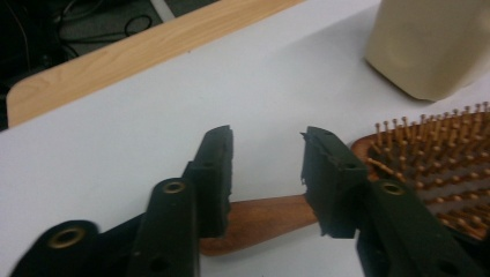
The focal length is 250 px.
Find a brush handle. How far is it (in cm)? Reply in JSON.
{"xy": [262, 218], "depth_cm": 15.3}
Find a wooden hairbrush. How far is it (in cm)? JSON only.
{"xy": [429, 152], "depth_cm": 15.0}
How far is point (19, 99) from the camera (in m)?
0.276
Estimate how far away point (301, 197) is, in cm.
16.0
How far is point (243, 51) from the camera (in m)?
0.258
